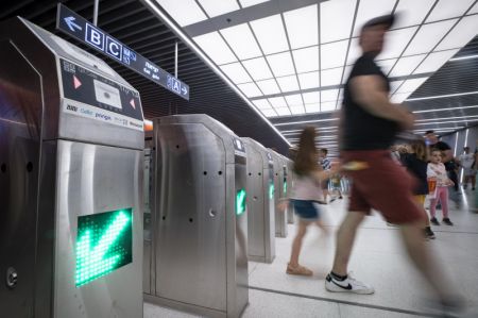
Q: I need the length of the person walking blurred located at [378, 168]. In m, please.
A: 1.371 m
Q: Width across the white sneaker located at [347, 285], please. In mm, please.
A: 119 mm
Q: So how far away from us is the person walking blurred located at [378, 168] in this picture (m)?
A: 1.468 m
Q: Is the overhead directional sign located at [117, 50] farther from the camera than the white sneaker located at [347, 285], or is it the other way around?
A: The overhead directional sign
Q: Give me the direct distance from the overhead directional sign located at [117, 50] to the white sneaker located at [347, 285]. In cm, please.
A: 304.9 cm
